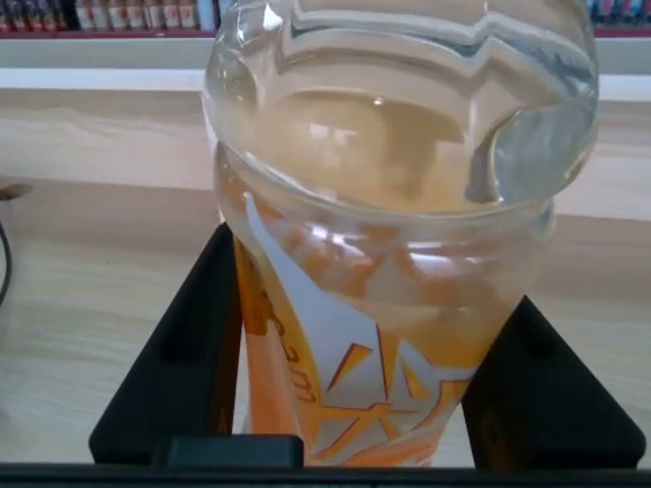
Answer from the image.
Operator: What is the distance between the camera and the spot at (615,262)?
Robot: Roughly 40.5 cm.
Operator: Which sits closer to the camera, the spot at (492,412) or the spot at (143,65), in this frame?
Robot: The spot at (492,412).
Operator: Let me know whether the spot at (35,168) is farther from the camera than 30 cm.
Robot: Yes.
